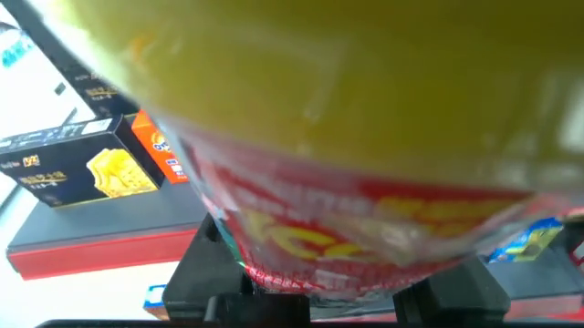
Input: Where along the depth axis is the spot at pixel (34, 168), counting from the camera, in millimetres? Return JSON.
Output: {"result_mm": 342}
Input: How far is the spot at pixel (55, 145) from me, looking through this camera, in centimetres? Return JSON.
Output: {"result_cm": 32}
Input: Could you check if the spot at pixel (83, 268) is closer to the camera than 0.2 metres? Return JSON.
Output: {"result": false}
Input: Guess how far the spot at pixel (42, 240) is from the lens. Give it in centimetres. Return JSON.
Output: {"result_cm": 36}
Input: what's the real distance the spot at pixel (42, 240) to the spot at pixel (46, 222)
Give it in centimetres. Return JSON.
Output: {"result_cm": 3}
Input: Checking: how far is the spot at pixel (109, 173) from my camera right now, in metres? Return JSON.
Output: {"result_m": 0.36}
